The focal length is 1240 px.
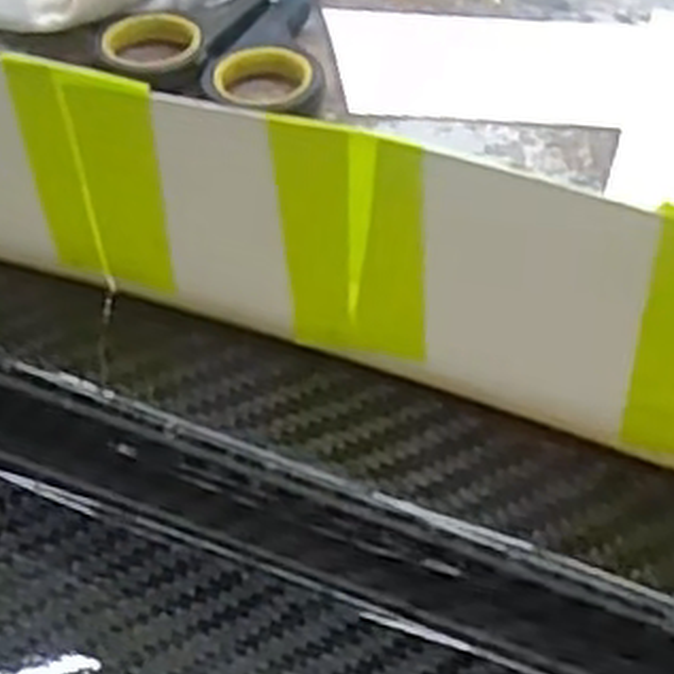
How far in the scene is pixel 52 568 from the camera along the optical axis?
0.168 metres

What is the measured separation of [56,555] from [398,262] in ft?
0.207

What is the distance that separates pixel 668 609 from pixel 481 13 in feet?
0.851

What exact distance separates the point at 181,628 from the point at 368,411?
0.038 metres

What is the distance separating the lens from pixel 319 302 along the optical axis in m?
0.163

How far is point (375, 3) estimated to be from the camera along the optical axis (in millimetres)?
371

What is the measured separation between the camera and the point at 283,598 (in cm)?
16.9

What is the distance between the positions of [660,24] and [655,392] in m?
0.256

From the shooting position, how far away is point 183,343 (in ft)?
0.558

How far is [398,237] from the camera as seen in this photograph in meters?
0.149

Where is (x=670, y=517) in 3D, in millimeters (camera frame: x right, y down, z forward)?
(41, 22, 161)

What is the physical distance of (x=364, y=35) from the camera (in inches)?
13.92

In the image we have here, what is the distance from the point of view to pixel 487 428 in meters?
0.167

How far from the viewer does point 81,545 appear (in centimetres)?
17.1

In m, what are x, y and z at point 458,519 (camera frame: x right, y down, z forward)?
(0.014, 0.022, 0.154)

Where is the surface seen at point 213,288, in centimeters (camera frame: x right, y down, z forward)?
(-1.7, -0.7, 16.8)
